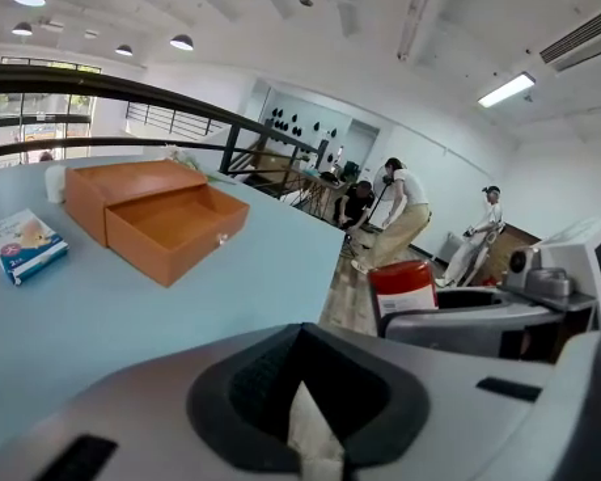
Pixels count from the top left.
Prompt: Is the spot at pixel (278,319) out past 300 millimeters from the camera?
Response: No

Prompt: Depth of the spot at pixel (257,64) minus depth of the spot at pixel (130,350)? Tell me briefly.
Response: By about 3236 millimeters.

Prompt: What distance separates the spot at pixel (468,156) from the camera? Tell me briefly.
Response: About 2999 millimeters.

